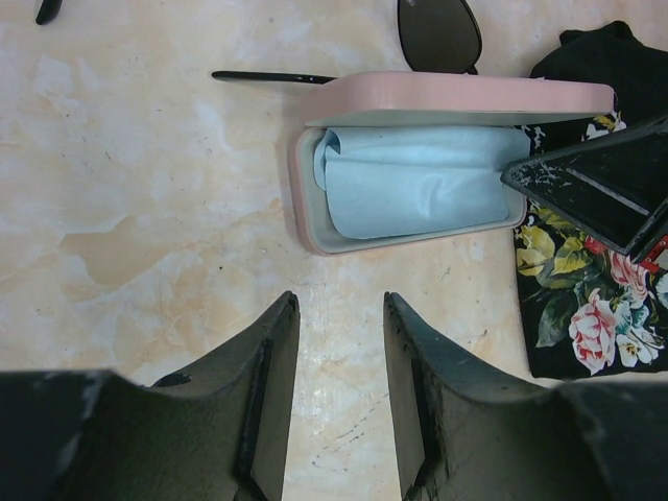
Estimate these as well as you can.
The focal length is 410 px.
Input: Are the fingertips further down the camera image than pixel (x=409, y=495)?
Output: No.
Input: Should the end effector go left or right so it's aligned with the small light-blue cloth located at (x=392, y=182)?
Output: Easy: right.
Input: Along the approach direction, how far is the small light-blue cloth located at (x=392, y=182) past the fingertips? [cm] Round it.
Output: About 10 centimetres along the axis.
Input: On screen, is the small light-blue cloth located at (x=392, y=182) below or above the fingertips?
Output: In the photo, the small light-blue cloth located at (x=392, y=182) is above the fingertips.
